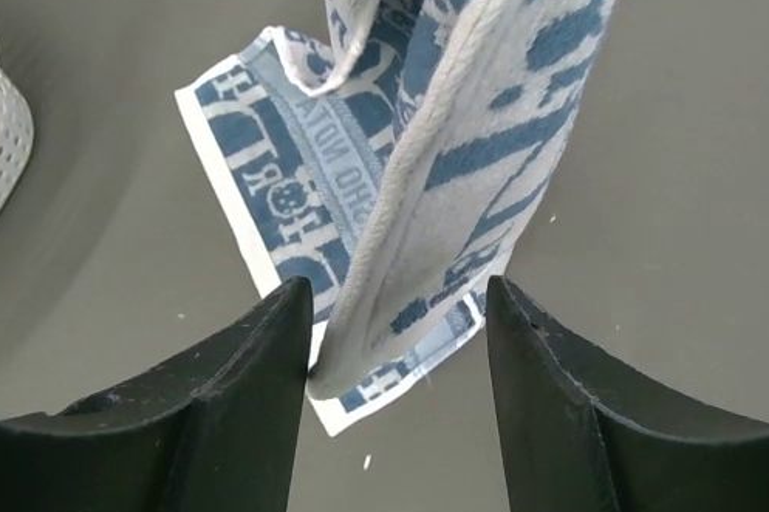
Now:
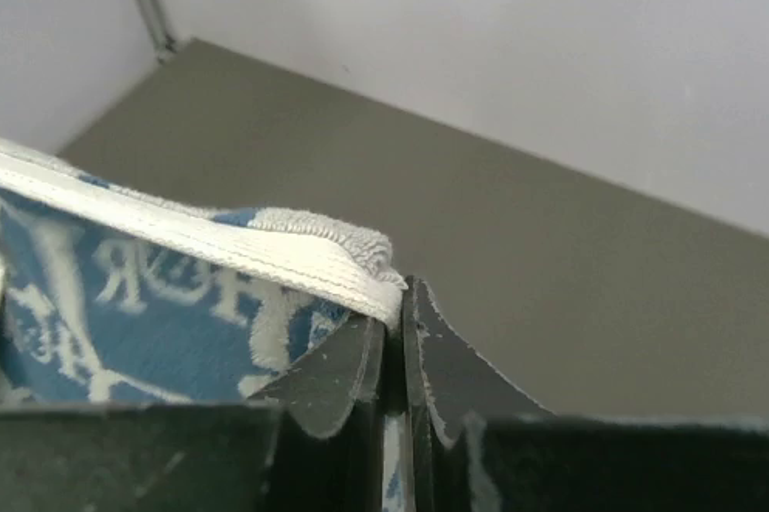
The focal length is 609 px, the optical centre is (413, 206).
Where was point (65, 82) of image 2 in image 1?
out of view
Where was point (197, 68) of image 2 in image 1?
out of view
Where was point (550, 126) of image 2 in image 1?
out of view
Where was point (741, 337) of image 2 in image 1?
out of view
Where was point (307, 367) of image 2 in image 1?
on the gripper
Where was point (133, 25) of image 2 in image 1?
out of view
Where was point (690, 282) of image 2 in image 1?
out of view
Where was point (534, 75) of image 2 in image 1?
out of view
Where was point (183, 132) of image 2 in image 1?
out of view
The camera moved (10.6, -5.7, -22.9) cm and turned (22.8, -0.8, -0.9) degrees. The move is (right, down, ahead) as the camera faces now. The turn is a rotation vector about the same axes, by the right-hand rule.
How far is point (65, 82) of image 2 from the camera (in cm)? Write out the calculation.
Same point in image 1: out of view, so can't triangulate
Depth by eye: about 86.8 cm
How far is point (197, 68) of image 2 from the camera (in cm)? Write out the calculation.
Same point in image 1: out of view, so can't triangulate
Depth by eye: about 91.8 cm
